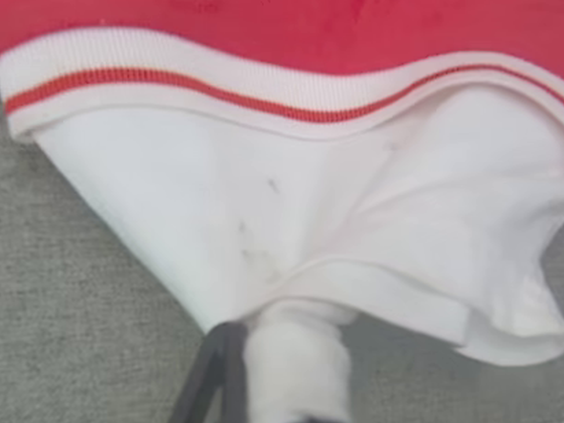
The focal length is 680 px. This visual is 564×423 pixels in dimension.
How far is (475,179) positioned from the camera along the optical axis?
0.160 m

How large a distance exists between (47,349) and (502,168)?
0.117 m

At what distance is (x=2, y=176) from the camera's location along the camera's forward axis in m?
0.156

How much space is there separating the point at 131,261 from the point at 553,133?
4.34 inches

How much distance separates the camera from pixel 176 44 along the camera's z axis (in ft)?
0.525

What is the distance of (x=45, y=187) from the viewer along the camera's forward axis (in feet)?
0.521

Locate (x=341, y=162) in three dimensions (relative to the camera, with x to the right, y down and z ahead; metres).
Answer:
(0.014, -0.011, 0.163)

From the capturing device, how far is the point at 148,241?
149 millimetres

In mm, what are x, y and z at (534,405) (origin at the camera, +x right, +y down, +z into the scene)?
(75, 57, 193)

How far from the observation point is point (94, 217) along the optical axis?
6.35 inches

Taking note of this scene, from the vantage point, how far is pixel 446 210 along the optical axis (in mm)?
151

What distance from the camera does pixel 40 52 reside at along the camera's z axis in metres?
0.152

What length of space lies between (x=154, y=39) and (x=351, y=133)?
0.167 feet

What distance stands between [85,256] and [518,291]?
0.344 ft

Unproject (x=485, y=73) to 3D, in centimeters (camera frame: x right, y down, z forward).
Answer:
(5.0, -3.4, 17.1)

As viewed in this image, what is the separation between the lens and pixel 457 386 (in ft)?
0.609
